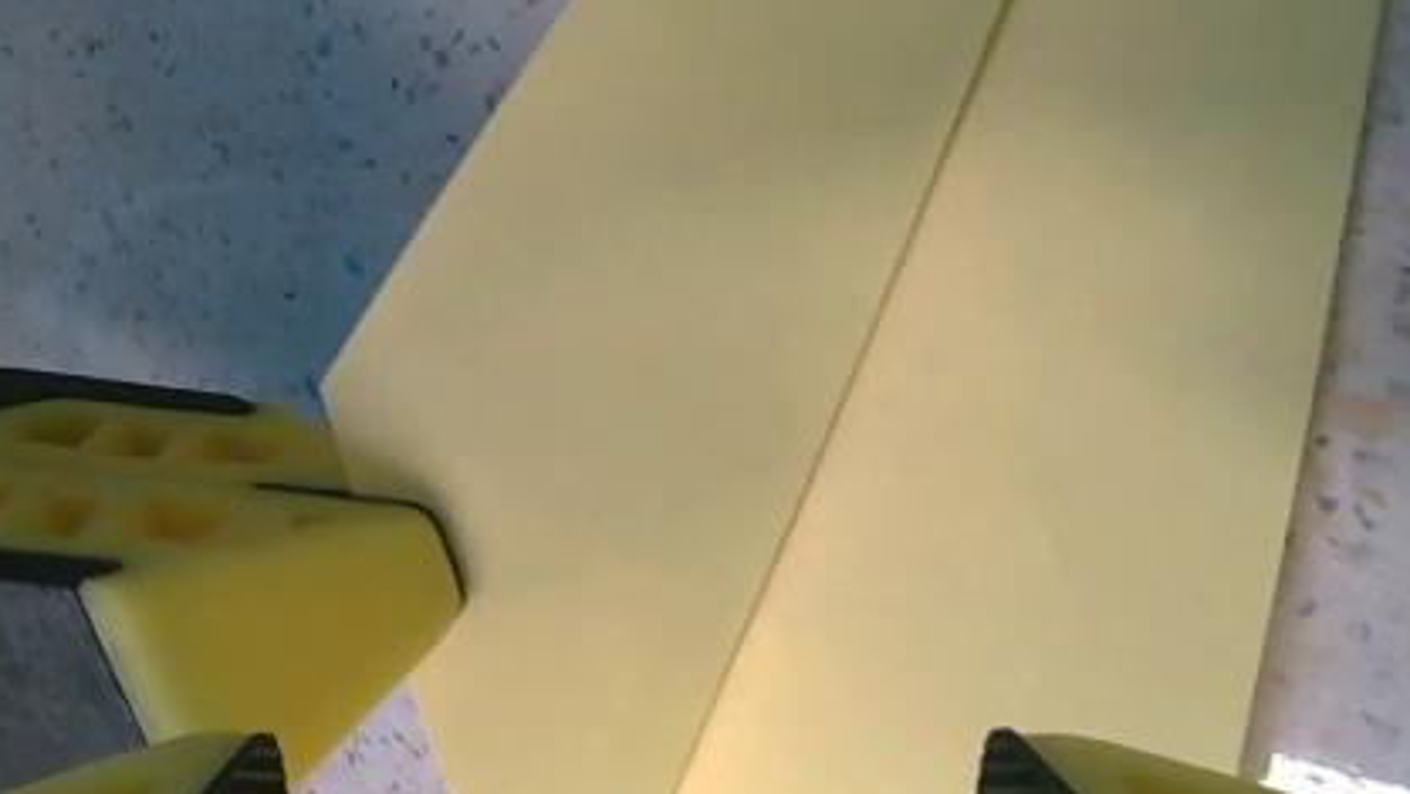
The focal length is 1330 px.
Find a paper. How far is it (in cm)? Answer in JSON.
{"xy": [823, 478], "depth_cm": 15.7}
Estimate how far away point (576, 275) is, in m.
0.149
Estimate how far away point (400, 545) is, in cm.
14.9
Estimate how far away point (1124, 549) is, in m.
0.133
